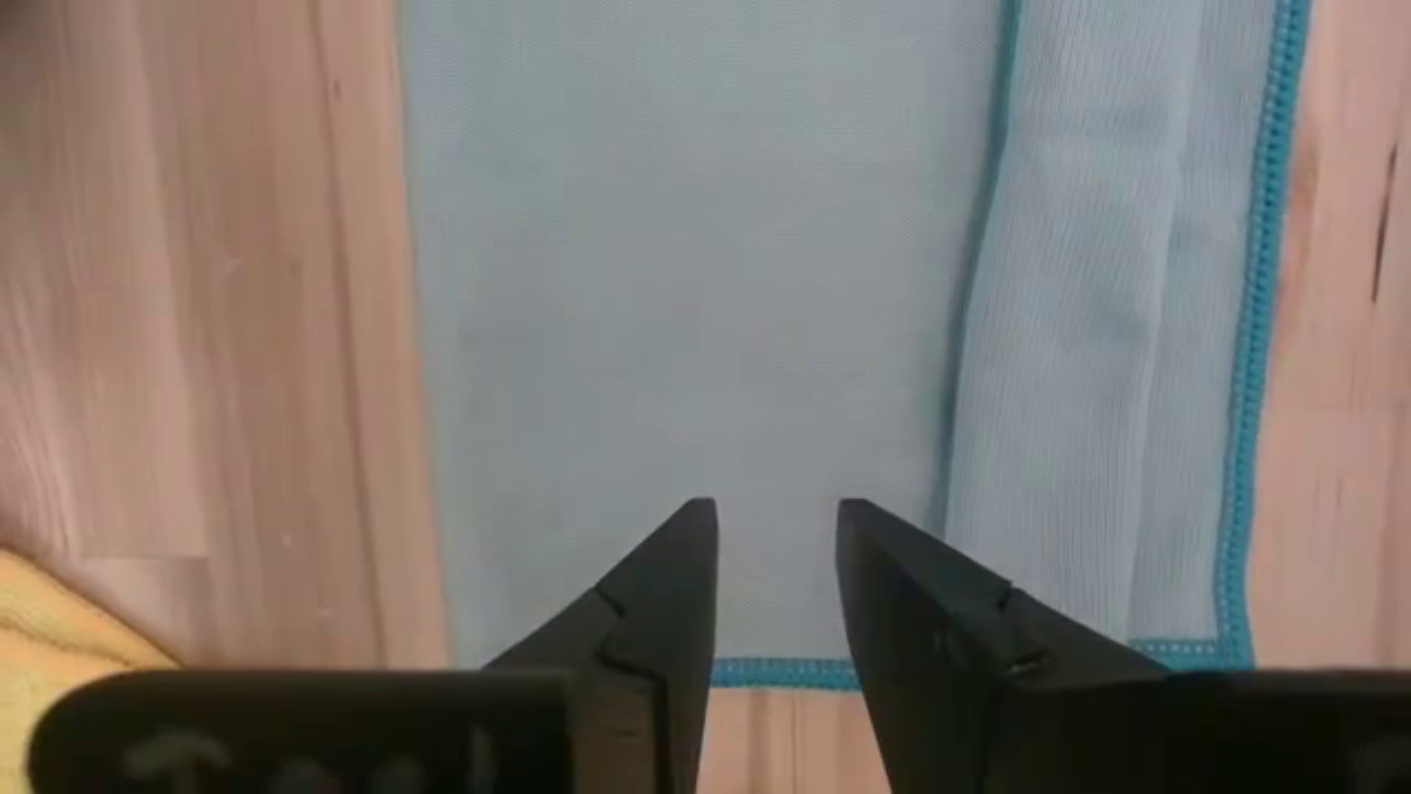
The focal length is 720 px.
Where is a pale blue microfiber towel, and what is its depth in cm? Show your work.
Pixel: (849, 243)
Endpoints: (424, 342), (1264, 342)
Span in pixels = 1264 - 424 = 840 px
Physical span ≈ 16.3 cm
Depth = focal length × physical span / span in pixels = 720 × 16.3 / 840 = 14.0 cm
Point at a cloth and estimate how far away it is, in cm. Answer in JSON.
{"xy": [67, 647], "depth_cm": 14.7}
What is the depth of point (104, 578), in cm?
14.9
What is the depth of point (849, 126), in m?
0.131
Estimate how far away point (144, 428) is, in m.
0.143
